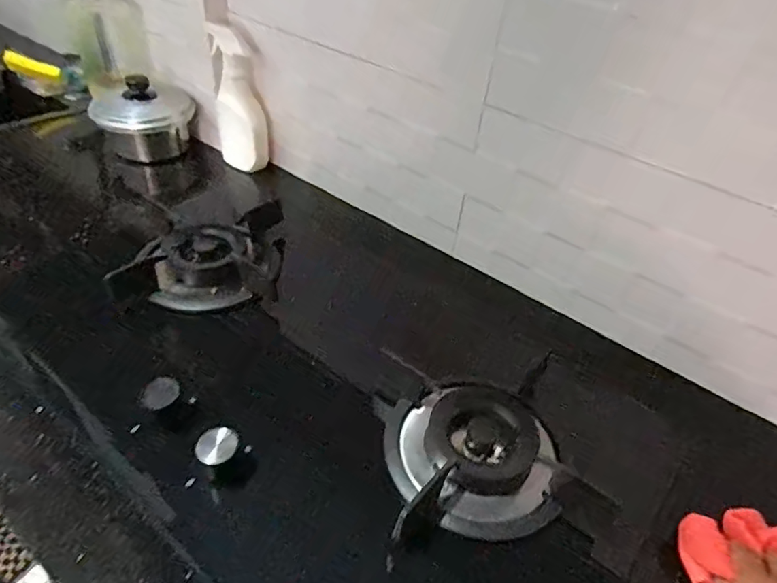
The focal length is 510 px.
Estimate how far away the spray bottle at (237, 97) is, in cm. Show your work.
Edges: (227, 24), (248, 173)
Real size ≈ 26.5 cm
Size in pixels = √((248 - 227)² + (173 - 24)²) = 150 px
Distance from the camera = focal length · real size / size in pixels = 510 · 26.5 / 150 = 90.1 cm
